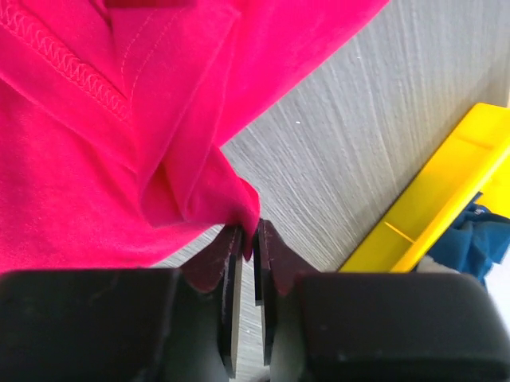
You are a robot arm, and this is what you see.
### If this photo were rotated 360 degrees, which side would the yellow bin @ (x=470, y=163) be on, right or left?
right

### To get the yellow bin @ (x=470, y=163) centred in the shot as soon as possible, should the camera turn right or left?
right

